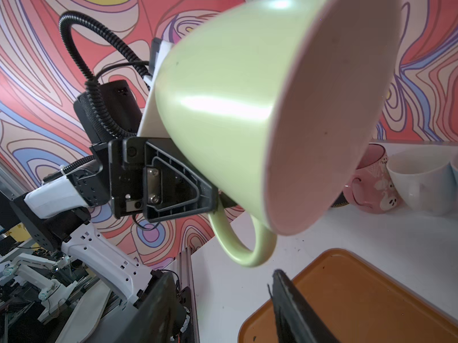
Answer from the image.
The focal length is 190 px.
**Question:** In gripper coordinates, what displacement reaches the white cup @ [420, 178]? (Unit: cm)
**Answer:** You'd move 31.8 cm right, 6.0 cm down and 21.2 cm forward.

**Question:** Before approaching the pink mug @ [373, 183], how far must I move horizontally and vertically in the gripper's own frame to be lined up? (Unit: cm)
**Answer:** The in-plane displacement from the gripper axis to the pink mug @ [373, 183] amounts to 29.8 cm right and 10.3 cm down.

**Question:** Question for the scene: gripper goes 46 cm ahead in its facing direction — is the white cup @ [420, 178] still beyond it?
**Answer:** Nope.

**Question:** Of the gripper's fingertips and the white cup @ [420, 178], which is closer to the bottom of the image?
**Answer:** The gripper's fingertips are closer to the bottom edge than the white cup @ [420, 178].

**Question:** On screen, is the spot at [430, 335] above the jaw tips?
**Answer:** Nope.

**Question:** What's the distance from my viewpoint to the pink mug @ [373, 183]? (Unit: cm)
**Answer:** It's about 38.1 cm away.

